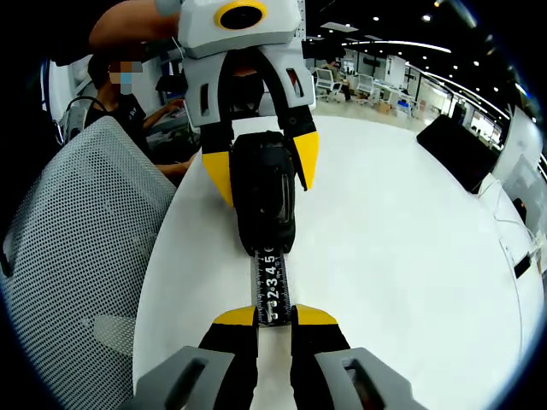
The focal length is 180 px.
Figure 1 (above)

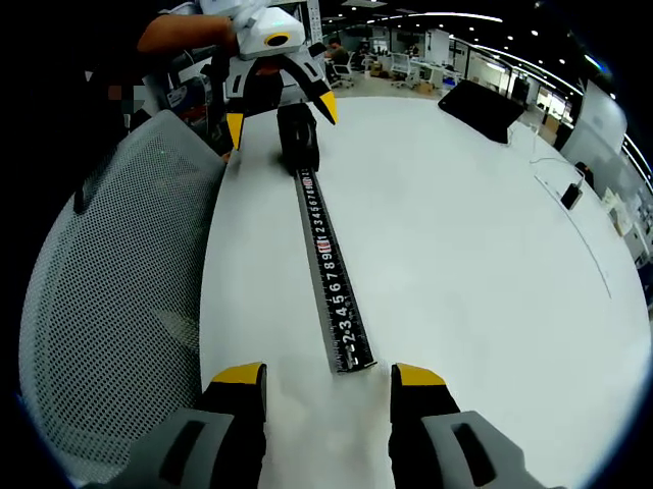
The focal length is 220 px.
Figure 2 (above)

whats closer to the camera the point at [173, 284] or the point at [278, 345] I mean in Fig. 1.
point at [278, 345]

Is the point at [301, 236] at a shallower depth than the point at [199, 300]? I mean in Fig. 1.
No

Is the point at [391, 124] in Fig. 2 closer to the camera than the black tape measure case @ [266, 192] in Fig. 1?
No

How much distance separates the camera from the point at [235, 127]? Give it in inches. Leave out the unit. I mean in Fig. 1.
15.5

